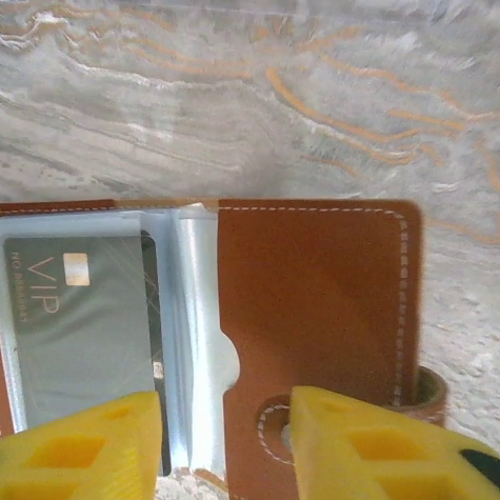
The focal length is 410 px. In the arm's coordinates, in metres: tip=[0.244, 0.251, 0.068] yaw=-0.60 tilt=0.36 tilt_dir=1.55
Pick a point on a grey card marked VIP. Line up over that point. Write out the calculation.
Grey card marked VIP: pixel (73, 337)
Going straight down, the gripper lands at: (246, 354)
Gap right in the picture ≈ -0.060 m
Gap up in the picture ≈ 0.001 m
Picture right, in the arm's axes = (cos(yaw), sin(yaw)) = (cos(-0.60), sin(-0.60)) = (0.825, -0.565)
Picture up, in the arm's axes = (-sin(yaw), cos(yaw)) = (0.565, 0.825)
Move = gap right × picture right + gap up × picture up = -0.060 × (0.825, -0.565) + 0.001 × (0.565, 0.825) = (-0.049, 0.035) m
Target = tip + move = (0.244, 0.251) + (-0.049, 0.035) = (0.195, 0.286) m
Distance to move = √((-0.049)² + 0.035²) = 0.060 m
Lined up already (within 0.02 m)? 0.060 ≥ 0.02, so no
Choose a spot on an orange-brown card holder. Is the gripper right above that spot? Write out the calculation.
Orange-brown card holder: pixel (315, 306)
Going straight down, the gripper lands at: (246, 354)
Gap right in the picture ≈ 0.020 m
Gap up in the picture ≈ 0.017 m
Picture right, in the arm's axes = (cos(yaw), sin(yaw)) = (cos(-0.60), sin(-0.60)) = (0.825, -0.565)
Picture up, in the arm's axes = (-sin(yaw), cos(yaw)) = (0.565, 0.825)
Move = gap right × picture right + gap up × picture up = 0.020 × (0.825, -0.565) + 0.017 × (0.565, 0.825) = (0.026, 0.003) m
Target = tip + move = (0.244, 0.251) + (0.026, 0.003) = (0.270, 0.254) m
Distance to move = √(0.026² + 0.003²) = 0.026 m
Lined up (within 0.02 m)? 0.026 ≥ 0.02, so no
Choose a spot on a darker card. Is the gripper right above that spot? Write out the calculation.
Darker card: pixel (151, 347)
Going straight down, the gripper lands at: (246, 354)
Gap right in the picture ≈ -0.032 m
Gap up in the picture ≈ 0.000 m
Picture right, in the arm's axes = (cos(yaw), sin(yaw)) = (cos(-0.60), sin(-0.60)) = (0.825, -0.565)
Picture up, in the arm's axes = (-sin(yaw), cos(yaw)) = (0.565, 0.825)
Move = gap right × picture right + gap up × picture up = -0.032 × (0.825, -0.565) + 0.000 × (0.565, 0.825) = (-0.026, 0.018) m
Target = tip + move = (0.244, 0.251) + (-0.026, 0.018) = (0.218, 0.269) m
Distance to move = √((-0.026)² + 0.018²) = 0.032 m
Lined up (within 0.02 m)? 0.032 ≥ 0.02, so no
